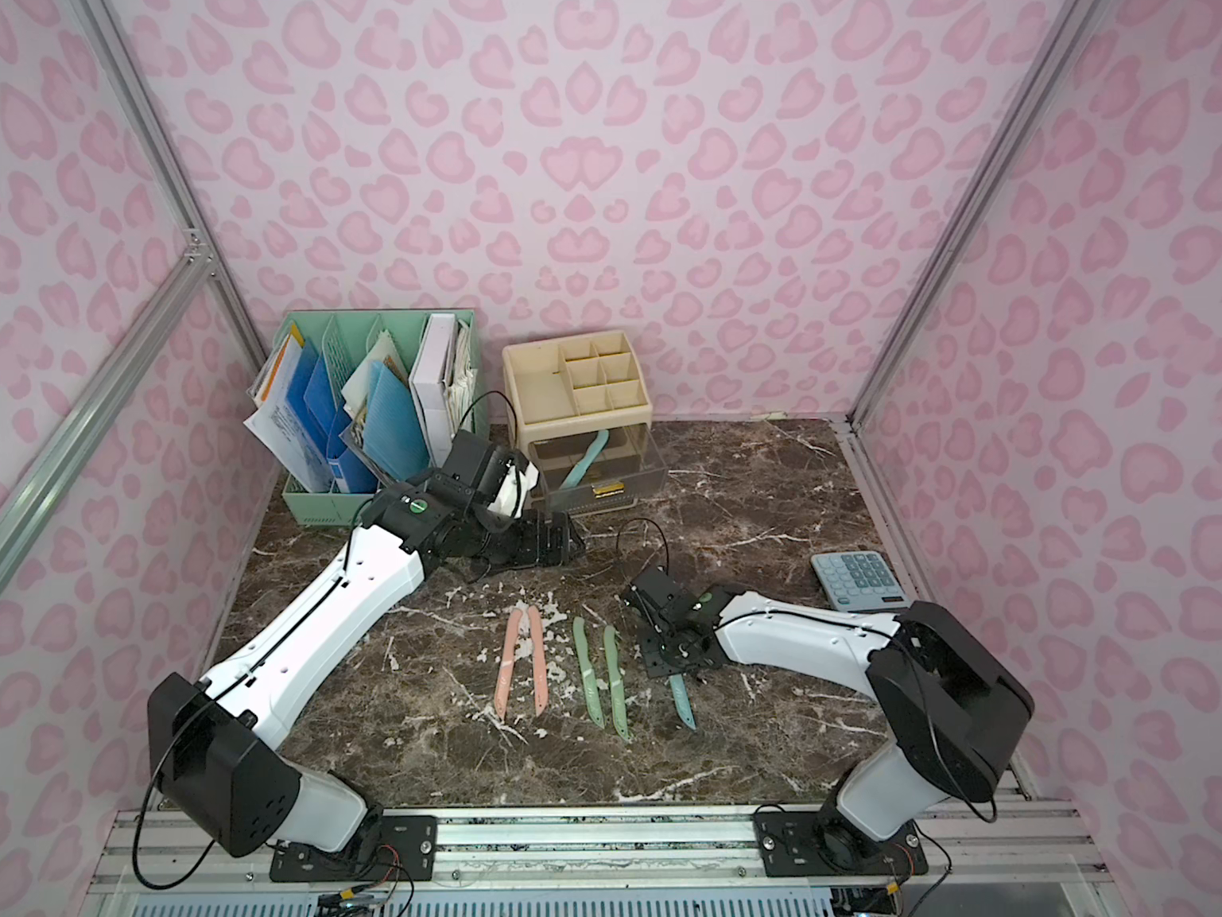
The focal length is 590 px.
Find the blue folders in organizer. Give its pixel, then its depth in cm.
(319, 419), 99.7 cm
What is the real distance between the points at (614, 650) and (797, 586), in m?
0.34
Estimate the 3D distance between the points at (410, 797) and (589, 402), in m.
0.61
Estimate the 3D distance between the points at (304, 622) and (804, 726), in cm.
72.0
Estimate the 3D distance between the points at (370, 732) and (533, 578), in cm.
33.7
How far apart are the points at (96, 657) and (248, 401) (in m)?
0.40
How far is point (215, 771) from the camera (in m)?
0.40
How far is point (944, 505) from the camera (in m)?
1.02
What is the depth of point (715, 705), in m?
0.87
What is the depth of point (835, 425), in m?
1.25
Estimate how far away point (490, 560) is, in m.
0.66
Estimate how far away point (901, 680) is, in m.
0.46
